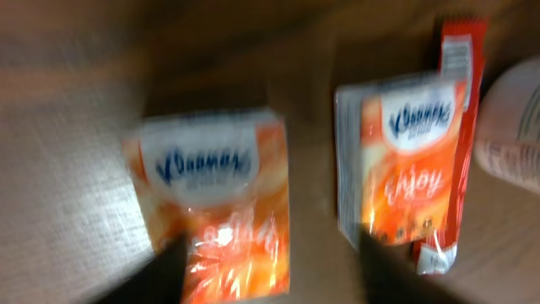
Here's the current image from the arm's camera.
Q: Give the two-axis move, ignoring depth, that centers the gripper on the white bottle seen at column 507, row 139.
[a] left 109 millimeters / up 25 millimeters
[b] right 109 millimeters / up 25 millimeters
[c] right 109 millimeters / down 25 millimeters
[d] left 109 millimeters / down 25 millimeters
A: b
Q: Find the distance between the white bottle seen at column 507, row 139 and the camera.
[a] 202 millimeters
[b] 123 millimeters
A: b
